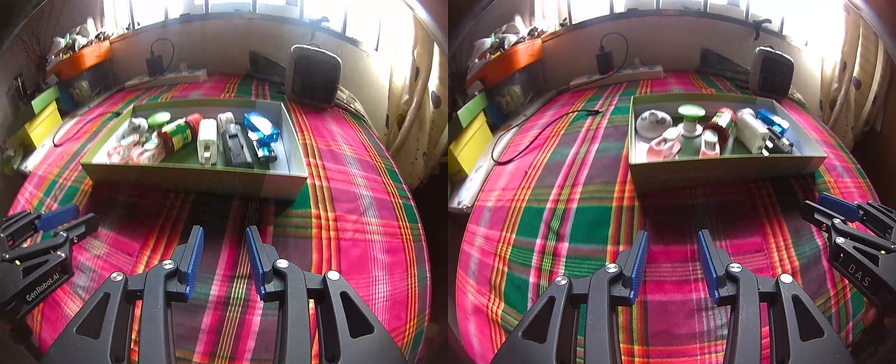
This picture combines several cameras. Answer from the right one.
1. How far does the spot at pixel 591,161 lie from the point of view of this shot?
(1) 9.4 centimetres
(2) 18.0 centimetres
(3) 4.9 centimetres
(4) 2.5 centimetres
2
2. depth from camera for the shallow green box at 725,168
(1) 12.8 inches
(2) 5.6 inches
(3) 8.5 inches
2
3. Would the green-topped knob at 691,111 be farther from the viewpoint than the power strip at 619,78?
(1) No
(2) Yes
1
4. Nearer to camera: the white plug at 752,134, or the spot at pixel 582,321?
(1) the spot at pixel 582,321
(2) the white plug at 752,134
1
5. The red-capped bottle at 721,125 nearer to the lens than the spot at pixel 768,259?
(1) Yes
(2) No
2
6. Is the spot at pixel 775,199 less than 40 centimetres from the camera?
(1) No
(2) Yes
2
